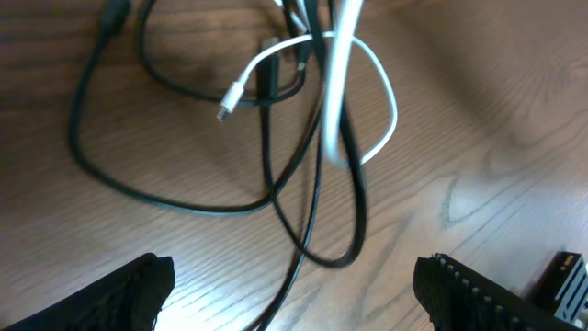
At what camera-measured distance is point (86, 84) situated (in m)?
0.17

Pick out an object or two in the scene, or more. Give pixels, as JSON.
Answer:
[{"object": "white cable", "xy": [390, 102]}, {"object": "black cable", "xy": [314, 200]}]

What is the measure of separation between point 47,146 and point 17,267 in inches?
2.41

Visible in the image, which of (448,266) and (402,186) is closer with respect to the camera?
(448,266)

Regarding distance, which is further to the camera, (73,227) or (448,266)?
(73,227)

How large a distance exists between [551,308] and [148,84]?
50.9 centimetres

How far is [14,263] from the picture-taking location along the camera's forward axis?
0.15 meters

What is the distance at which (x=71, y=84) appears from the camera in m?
0.16

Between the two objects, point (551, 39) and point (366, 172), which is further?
point (551, 39)

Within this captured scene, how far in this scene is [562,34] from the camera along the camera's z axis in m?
0.49

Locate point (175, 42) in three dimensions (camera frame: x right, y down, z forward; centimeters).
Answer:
(-7.8, -7.9, 19.0)

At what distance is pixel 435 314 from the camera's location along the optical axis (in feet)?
0.30

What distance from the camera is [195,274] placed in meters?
0.19

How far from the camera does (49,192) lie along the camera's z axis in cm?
15.4

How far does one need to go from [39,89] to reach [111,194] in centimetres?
6.5

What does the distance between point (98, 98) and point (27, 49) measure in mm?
39

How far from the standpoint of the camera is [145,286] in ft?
0.28

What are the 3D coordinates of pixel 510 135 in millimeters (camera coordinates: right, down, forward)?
(279, -40, 386)
